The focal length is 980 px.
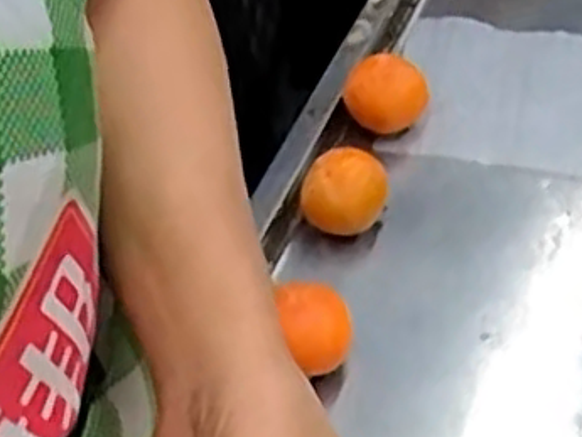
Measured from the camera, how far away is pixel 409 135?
662 mm

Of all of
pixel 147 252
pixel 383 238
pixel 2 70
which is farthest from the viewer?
pixel 383 238

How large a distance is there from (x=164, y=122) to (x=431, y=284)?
25.9 cm

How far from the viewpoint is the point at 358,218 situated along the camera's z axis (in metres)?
0.583

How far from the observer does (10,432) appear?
28.3cm

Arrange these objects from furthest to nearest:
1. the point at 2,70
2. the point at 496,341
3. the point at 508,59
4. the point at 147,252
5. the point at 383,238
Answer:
the point at 508,59
the point at 383,238
the point at 496,341
the point at 147,252
the point at 2,70

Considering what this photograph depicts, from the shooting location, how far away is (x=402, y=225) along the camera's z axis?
24.15 inches

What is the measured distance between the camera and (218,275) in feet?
1.129

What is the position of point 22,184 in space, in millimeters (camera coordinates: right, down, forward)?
(-73, -9, 274)

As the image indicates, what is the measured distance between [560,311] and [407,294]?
0.090m

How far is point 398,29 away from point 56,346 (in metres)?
0.508

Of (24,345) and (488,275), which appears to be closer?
(24,345)

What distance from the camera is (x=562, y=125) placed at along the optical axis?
65.1 centimetres

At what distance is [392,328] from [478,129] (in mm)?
171

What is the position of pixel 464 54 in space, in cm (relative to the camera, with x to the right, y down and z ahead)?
(12.6, -11.9, 70.9)

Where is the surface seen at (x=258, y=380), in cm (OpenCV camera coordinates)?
(-1.0, 5.2, 32.1)

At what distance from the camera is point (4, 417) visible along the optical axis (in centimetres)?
28.2

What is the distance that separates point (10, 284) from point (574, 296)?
38.2cm

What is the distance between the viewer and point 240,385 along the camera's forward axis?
0.318 metres

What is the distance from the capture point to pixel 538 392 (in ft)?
1.735

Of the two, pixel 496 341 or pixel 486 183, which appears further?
pixel 486 183

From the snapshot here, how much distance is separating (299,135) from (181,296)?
0.320 meters

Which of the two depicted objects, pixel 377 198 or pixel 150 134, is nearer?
pixel 150 134
